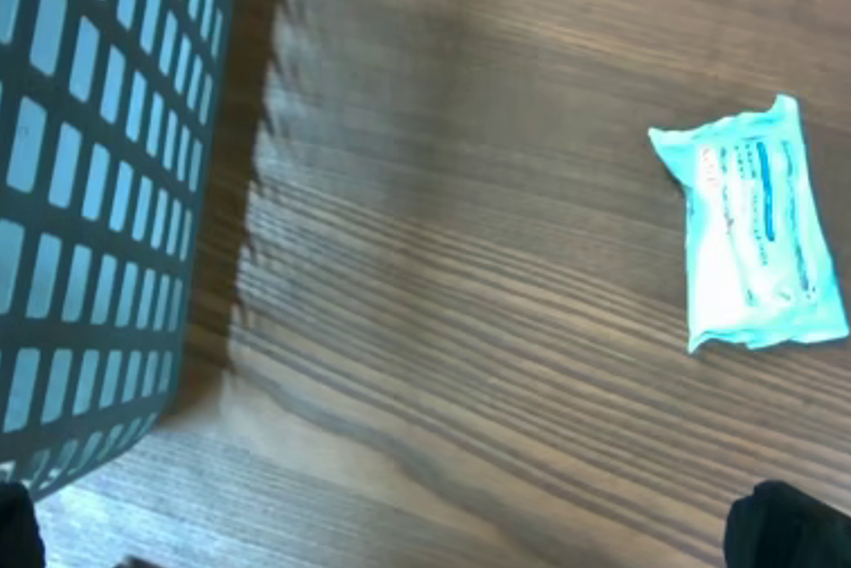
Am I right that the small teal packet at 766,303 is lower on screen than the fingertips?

no

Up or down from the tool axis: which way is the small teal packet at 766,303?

down

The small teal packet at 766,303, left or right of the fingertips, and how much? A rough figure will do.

7 inches right

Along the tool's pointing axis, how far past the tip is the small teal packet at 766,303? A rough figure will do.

9 inches

